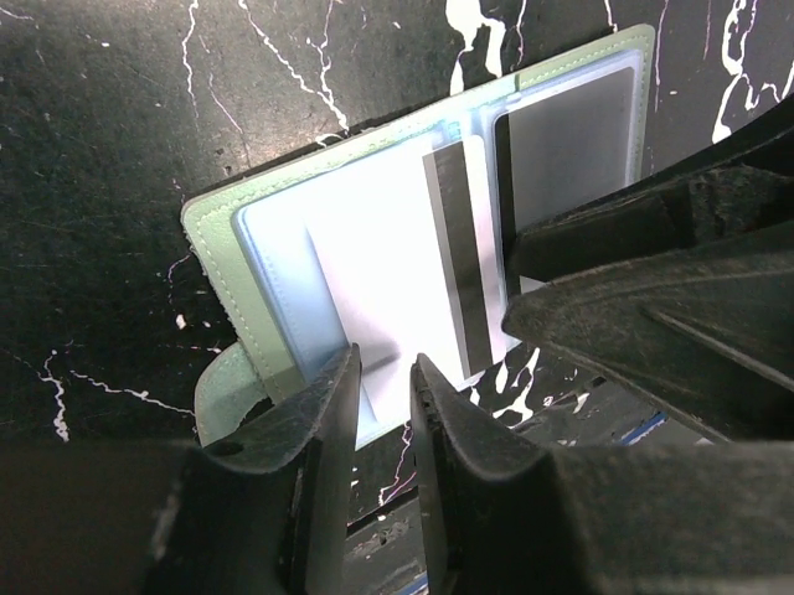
Input: On which side of the grey card seen at (x=571, y=138), right or left as the camera sees it, should a brace go so it doesn't tip when the gripper pulls it sideways?
[a] right
[b] left
Output: [b]
Input: A bar sliding in from the left side of the image would reach which one last, the grey card seen at (x=571, y=138) or the striped white card seen at (x=374, y=274)?
[a] the grey card
[b] the striped white card
Output: [a]
